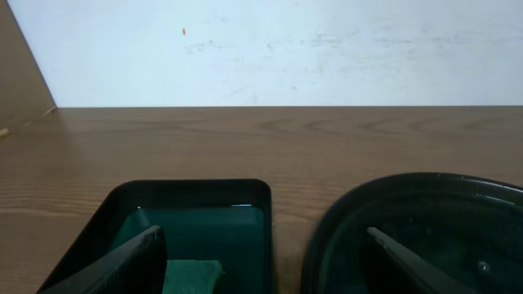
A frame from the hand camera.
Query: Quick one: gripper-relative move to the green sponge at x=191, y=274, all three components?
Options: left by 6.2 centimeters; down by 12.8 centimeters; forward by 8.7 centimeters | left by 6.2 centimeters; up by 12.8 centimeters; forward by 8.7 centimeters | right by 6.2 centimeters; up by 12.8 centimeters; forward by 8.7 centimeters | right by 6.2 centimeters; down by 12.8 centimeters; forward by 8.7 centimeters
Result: left by 6.2 centimeters; down by 12.8 centimeters; forward by 8.7 centimeters
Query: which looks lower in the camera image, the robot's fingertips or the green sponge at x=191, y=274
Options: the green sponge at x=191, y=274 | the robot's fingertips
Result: the green sponge at x=191, y=274
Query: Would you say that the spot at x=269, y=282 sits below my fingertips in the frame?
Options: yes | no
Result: yes
